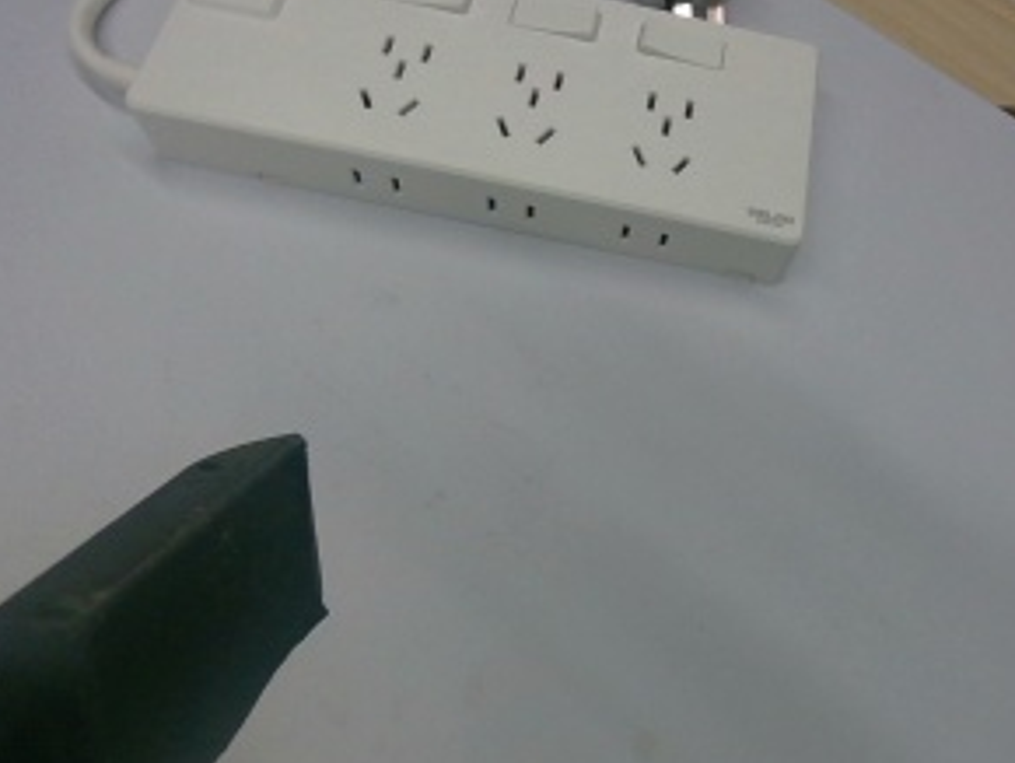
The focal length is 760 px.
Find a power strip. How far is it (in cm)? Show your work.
Location: (568, 117)
Endpoints: (161, 32), (806, 165)
Span in pixels = sqrt((806 - 161)^2 + (165 - 32)^2) = 659 px
Actual span: about 21.1 cm
Distance = focal length * actual span / span in pixels = 760 * 21.1 / 659 = 24.3 cm
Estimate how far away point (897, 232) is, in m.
0.272
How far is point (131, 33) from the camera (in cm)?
26.8
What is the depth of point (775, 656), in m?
0.213
